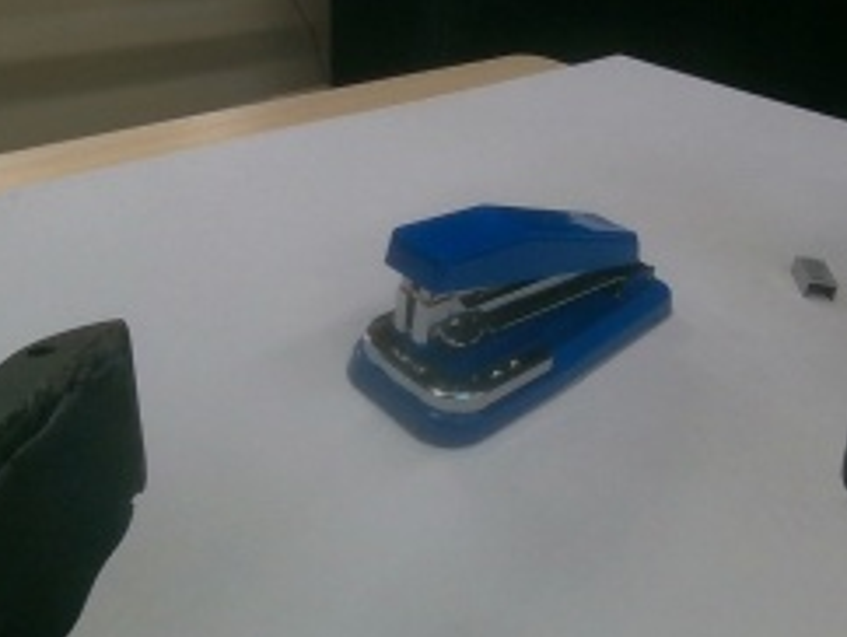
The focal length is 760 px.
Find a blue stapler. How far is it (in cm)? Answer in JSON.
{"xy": [530, 292], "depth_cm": 26.7}
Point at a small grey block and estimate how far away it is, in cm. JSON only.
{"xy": [813, 274], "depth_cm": 34.0}
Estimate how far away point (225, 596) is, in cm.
18.8
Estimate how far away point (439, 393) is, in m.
0.24
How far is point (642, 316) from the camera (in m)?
0.29
